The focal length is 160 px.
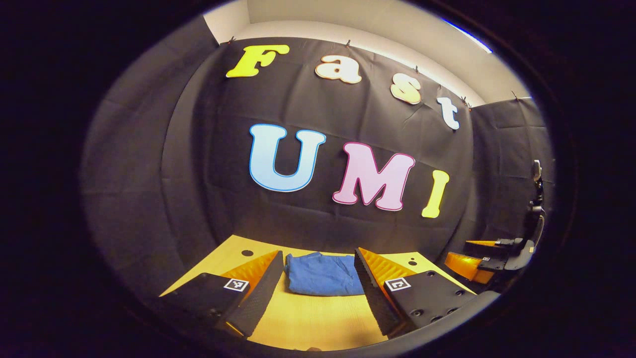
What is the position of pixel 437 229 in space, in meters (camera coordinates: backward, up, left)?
(-0.760, -0.349, -0.773)

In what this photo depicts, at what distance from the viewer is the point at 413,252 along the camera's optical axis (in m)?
0.781

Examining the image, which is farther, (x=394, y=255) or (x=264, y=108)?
(x=394, y=255)

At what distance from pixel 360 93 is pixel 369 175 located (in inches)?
18.83

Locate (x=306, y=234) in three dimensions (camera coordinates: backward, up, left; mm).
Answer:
(-742, -296, 56)

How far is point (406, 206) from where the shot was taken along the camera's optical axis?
72.8 cm

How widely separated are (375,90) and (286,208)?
82.7 centimetres

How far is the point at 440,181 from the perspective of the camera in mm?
726

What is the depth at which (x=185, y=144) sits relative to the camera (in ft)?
1.925

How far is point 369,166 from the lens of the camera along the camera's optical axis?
0.687 m

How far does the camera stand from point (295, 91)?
65.1cm

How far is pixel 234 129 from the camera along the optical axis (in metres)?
0.655

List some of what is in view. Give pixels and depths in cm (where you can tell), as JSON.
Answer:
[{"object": "table", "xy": [308, 318]}, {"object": "blue garment", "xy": [323, 273], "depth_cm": 54.9}]

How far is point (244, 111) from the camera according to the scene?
25.39 inches

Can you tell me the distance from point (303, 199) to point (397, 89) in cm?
86.0

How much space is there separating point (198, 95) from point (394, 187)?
1.192 m
